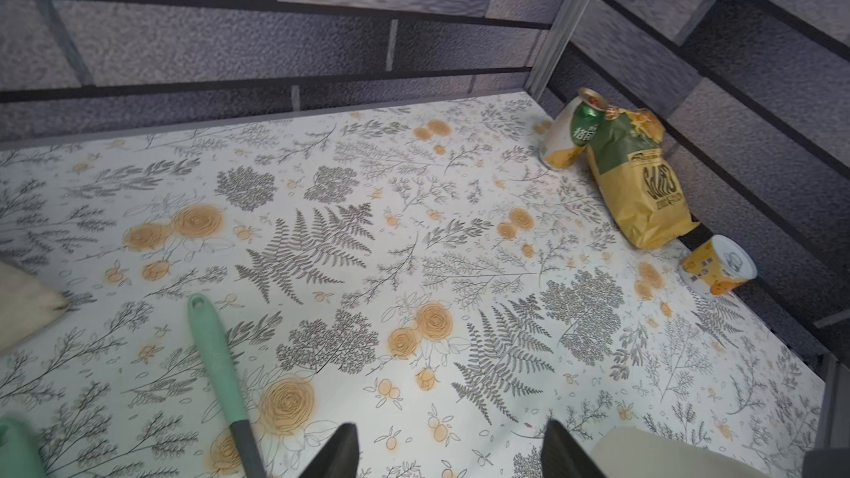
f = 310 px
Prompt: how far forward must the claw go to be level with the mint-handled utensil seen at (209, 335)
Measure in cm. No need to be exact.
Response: around 14 centimetres

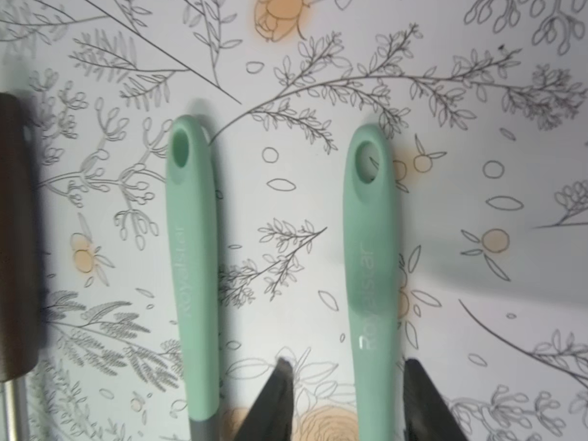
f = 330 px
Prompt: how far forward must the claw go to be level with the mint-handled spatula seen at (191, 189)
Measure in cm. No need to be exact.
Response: around 5 centimetres

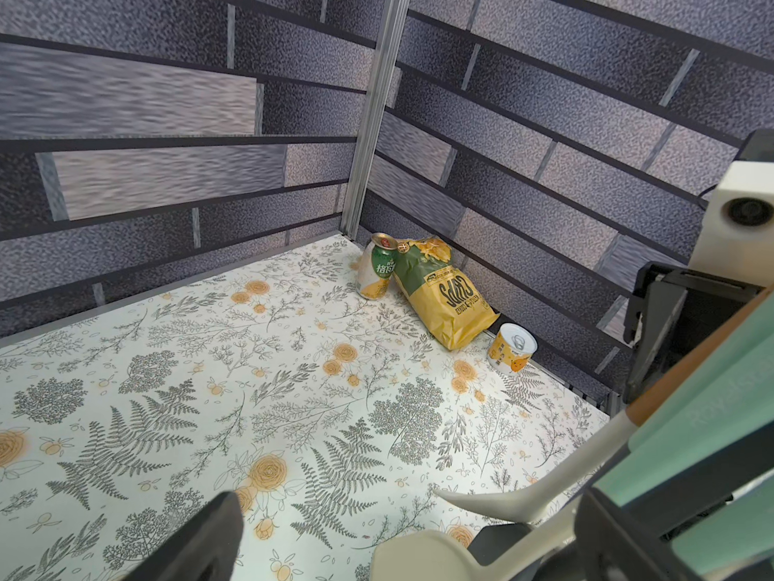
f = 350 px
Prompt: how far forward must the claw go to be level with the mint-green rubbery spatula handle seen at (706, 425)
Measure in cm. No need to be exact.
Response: around 3 centimetres

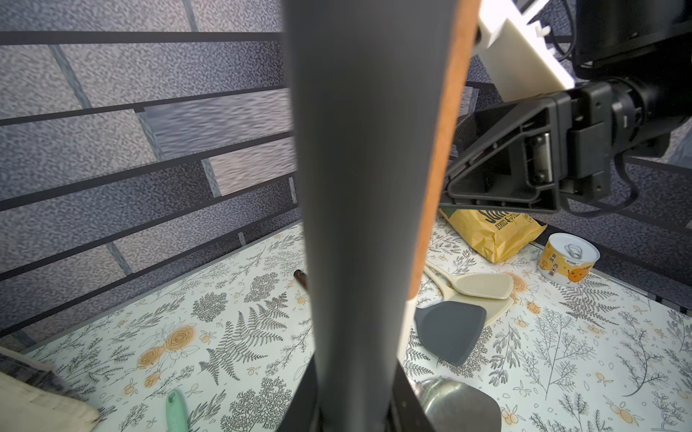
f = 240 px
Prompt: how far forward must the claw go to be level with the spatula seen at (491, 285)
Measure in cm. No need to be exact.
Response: around 27 centimetres

